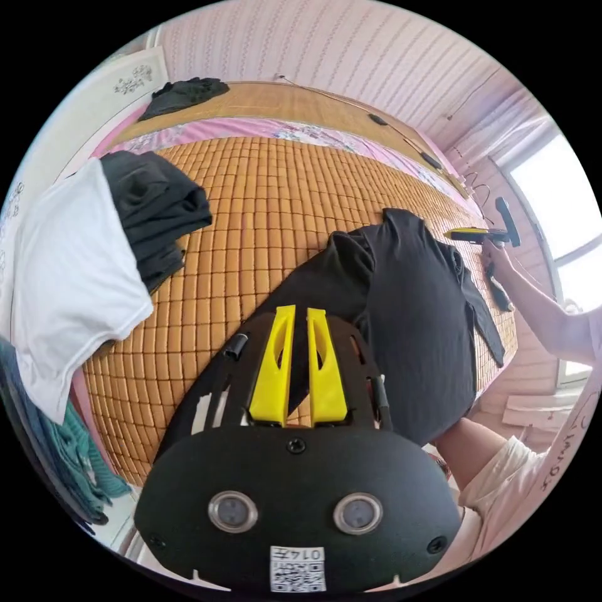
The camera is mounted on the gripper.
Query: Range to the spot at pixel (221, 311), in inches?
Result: 10.0 inches.
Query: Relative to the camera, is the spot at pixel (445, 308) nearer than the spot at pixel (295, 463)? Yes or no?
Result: No.
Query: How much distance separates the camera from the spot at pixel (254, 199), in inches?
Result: 12.3 inches.
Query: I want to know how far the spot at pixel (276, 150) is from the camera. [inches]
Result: 14.4 inches.
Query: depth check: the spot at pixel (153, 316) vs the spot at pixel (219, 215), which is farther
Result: The spot at pixel (219, 215).
